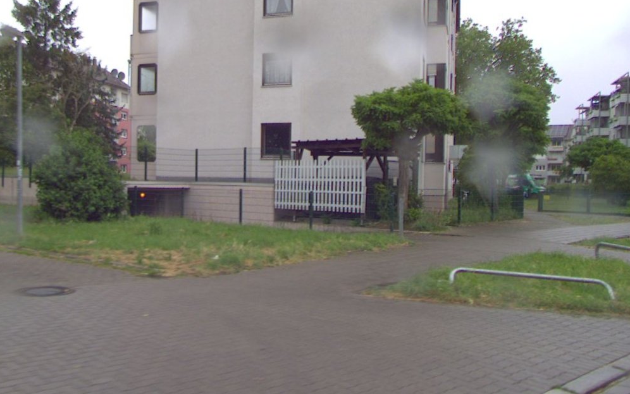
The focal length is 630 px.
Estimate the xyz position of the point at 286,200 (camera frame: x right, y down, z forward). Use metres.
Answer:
(-0.99, 0.13, 21.35)

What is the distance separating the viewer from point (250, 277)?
9.38 m

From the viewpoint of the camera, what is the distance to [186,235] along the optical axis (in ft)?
45.4

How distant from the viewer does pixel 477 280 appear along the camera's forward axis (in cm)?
874

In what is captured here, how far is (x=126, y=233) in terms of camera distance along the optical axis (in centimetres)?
1364

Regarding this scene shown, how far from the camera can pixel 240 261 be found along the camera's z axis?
10.6 m

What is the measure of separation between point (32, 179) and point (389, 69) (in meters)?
13.8

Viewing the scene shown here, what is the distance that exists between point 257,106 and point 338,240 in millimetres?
13291

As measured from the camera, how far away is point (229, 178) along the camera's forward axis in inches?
1026

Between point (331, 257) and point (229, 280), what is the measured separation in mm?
3149

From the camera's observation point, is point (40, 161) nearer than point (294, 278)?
No

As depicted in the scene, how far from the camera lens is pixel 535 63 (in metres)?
82.6

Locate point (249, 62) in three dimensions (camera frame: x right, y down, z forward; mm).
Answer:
(-2721, -5331, 25776)

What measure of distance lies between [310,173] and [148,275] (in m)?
11.6

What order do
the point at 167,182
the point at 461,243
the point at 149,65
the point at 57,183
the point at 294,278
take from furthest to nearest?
the point at 149,65, the point at 167,182, the point at 57,183, the point at 461,243, the point at 294,278

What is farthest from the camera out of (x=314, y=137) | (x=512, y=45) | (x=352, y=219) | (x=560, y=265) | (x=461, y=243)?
(x=512, y=45)

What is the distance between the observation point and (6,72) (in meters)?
50.5

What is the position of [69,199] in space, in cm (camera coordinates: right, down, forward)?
(-710, 7, 1739)

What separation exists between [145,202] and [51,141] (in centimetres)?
740

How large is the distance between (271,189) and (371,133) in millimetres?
4574

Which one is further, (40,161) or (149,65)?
(149,65)

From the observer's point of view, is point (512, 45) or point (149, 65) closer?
point (149, 65)

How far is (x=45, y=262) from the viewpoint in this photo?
1022 cm
